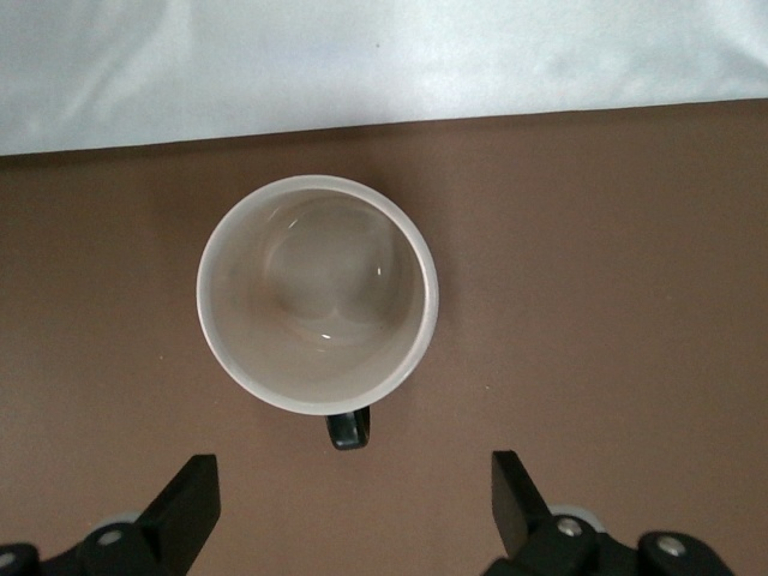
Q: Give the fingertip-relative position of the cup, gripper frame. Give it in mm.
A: 27 left; 55 up; 111 forward
